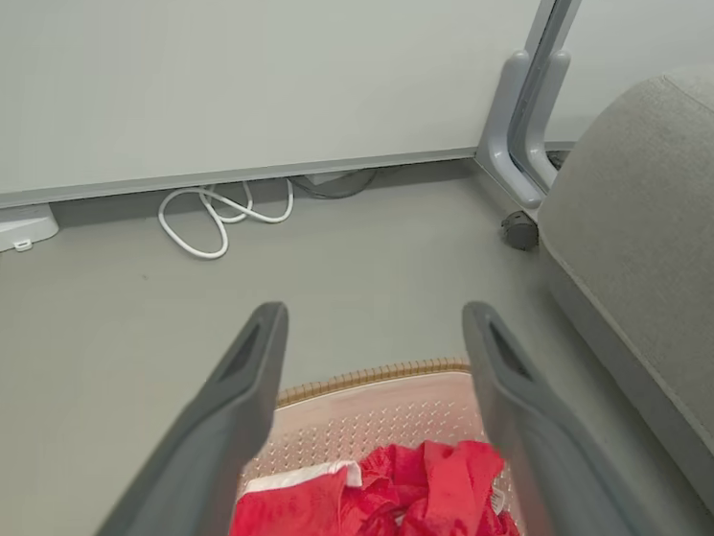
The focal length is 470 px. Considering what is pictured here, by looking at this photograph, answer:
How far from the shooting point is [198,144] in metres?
0.643

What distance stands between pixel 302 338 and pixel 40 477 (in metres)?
0.293

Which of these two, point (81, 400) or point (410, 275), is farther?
point (410, 275)

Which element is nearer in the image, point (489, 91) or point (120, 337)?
point (120, 337)

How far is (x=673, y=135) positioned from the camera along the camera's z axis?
1.356 feet

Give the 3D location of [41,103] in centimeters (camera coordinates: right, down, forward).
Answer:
(-35.2, -18.5, 54.6)

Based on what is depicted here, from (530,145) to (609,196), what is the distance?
376mm

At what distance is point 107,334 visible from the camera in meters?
0.569

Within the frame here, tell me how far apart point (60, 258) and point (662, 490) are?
0.792 m

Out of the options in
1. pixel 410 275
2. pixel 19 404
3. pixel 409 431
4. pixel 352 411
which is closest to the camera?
pixel 352 411

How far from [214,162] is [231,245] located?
0.118 meters

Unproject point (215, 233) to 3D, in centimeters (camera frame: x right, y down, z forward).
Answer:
(-20.6, -5.0, 70.6)

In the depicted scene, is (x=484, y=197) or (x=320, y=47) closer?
(x=320, y=47)

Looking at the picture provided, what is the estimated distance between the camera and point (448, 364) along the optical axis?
38.9 cm

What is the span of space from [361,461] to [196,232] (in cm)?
42.5

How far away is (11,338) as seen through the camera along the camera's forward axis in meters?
0.551

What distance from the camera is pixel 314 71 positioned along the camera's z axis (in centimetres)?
62.3

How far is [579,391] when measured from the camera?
0.570 m

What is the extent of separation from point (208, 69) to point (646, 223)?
516mm

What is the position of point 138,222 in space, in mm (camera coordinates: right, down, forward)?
(-316, -65, 705)

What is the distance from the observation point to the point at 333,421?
39.2cm

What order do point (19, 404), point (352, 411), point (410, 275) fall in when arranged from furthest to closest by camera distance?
point (410, 275)
point (19, 404)
point (352, 411)

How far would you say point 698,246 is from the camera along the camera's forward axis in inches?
15.20
